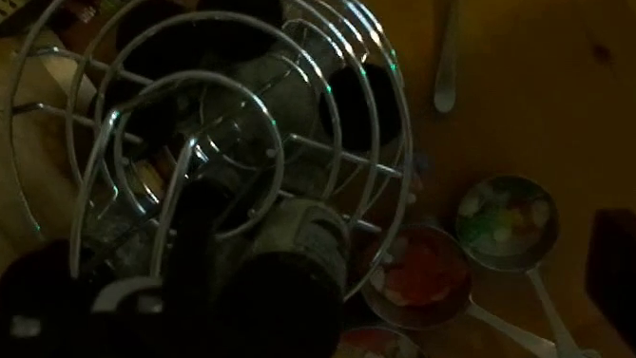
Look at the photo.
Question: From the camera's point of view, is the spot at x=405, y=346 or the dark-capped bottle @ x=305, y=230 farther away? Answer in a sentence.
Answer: Of the dark-capped bottle @ x=305, y=230 and the spot at x=405, y=346, the one with the larger depth is the spot at x=405, y=346.

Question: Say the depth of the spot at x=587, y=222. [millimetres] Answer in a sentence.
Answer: In camera coordinates, the spot at x=587, y=222 has a depth of 464 millimetres.

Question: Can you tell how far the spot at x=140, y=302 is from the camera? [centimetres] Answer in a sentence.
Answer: The range from the camera to the spot at x=140, y=302 is 11.4 centimetres.

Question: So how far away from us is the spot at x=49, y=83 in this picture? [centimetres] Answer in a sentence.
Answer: In camera coordinates, the spot at x=49, y=83 has a depth of 42.0 centimetres.

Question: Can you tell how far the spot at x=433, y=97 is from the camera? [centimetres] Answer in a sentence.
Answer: From the viewpoint of this photo, the spot at x=433, y=97 is 45.1 centimetres away.

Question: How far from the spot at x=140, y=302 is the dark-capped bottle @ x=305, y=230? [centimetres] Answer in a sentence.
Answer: Taking depth into account, the dark-capped bottle @ x=305, y=230 and the spot at x=140, y=302 are 16.5 centimetres apart.

